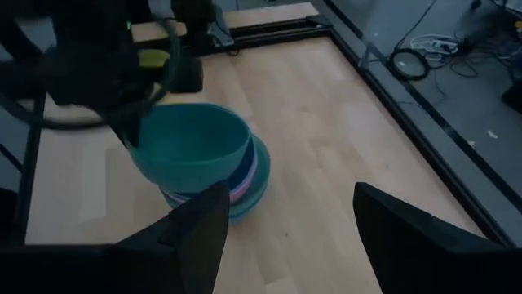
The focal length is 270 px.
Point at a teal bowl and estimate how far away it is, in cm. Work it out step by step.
Location: (194, 134)
Edges: (161, 187), (214, 104)
Size in the image = sqrt((214 - 161)^2 + (187 - 104)^2) = 98 px
Physical size ≈ 13.3 cm
Distance from the camera = focal length * physical size / size in the image = 270 * 13.3 / 98 = 36.6 cm
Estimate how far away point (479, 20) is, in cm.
216.1
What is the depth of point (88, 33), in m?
0.23
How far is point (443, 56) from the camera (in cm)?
190.0
